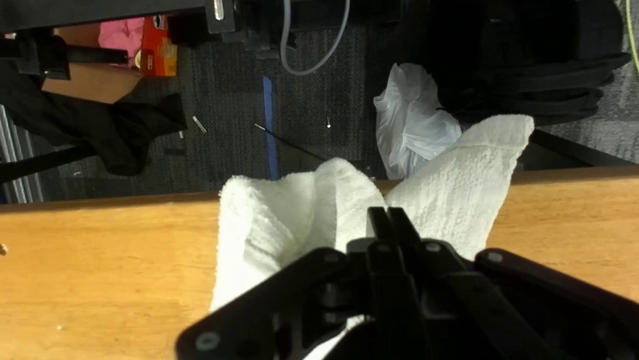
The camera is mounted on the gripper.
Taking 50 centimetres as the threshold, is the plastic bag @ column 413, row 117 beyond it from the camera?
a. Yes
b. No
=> a.
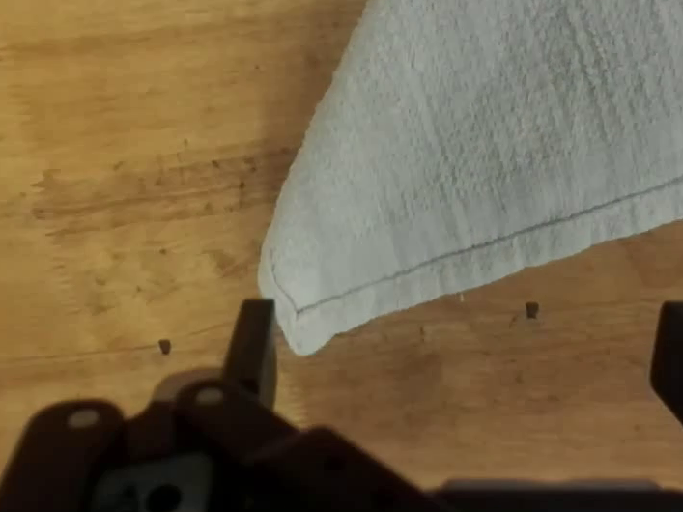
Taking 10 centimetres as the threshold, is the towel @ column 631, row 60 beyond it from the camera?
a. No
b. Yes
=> b.
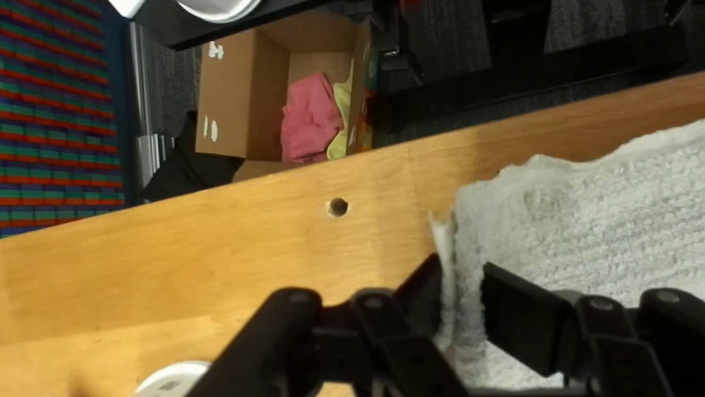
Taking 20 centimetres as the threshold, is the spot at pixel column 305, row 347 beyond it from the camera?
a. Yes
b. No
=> b.
